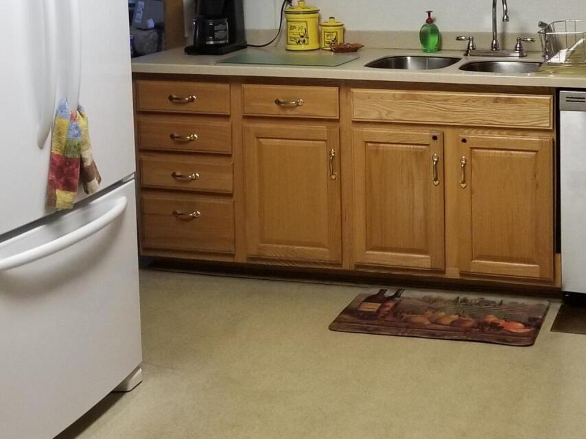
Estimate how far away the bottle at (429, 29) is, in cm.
441.5
